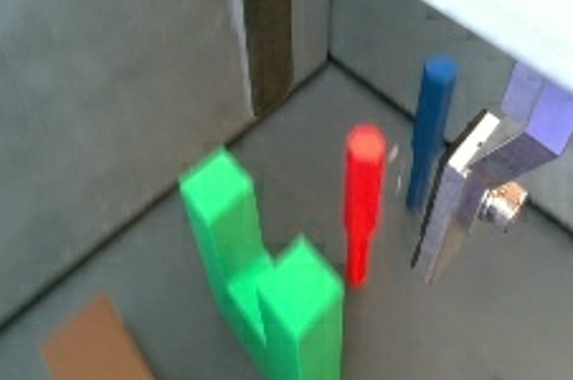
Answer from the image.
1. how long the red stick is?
0.10 meters.
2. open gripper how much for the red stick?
0.02 meters.
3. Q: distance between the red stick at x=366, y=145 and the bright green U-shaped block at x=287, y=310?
0.09 meters.
